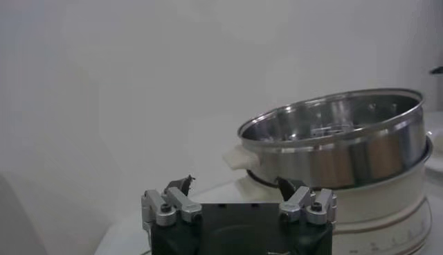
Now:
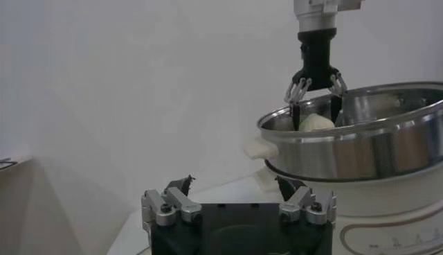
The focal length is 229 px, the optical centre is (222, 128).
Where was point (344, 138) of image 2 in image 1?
[323, 148]
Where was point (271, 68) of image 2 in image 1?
[250, 73]
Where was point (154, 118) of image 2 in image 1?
[132, 126]
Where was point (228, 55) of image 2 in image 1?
[206, 60]
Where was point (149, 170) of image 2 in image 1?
[127, 180]
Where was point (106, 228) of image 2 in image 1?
[83, 243]
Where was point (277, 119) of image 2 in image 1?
[257, 127]
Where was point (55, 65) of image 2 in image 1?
[20, 72]
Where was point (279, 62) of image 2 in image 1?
[257, 66]
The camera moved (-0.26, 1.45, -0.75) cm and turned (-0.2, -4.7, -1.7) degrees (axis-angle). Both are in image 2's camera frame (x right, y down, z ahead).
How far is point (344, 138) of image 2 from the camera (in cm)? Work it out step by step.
In image 1: (323, 148)
Lens distortion: small
Corrected for the turn = (323, 148) rotated by (0.2, 4.7, 1.7) degrees = (346, 151)
Parallax in y = 151 − 138 = 13 px
Pixels from centre = 151 − 128 = 23 px
Depth = (focal length × move down − pixels from centre × move ahead) ÷ parallax = (229 × 1.45 − 23 × (-0.75)) ÷ 13 = (332.05 − (-17.25)) ÷ 13 = 349.3 ÷ 13 = 26.9 cm
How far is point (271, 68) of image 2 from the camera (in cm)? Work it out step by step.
In image 1: (250, 73)
Lens distortion: small
Corrected for the turn = (250, 73) rotated by (0.2, 4.7, 1.7) degrees = (271, 73)
Parallax in y = 73 − 68 = 5 px, too small to triangulate
Depth by eye ≈ 69.5 cm
